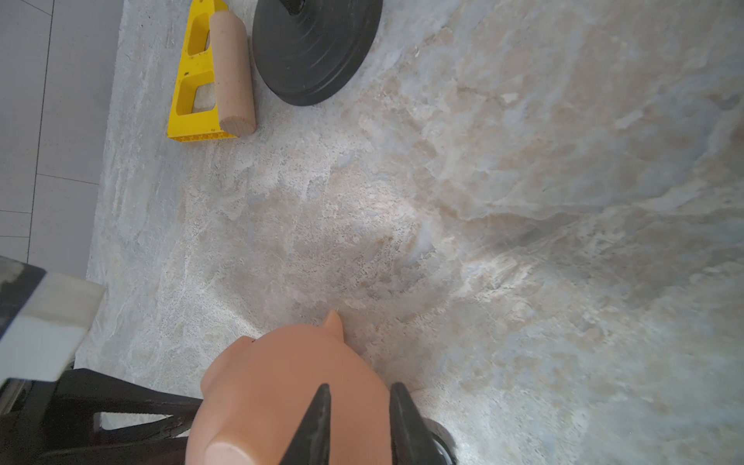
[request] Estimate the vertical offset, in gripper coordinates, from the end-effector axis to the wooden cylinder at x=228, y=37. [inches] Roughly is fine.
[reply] up by 5 inches
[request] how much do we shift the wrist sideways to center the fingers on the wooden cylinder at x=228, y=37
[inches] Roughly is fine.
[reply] left by 5 inches
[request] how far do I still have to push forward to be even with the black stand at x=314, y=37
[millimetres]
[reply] 177 millimetres
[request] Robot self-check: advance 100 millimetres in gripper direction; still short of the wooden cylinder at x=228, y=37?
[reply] yep
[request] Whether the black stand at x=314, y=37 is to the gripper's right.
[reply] nope
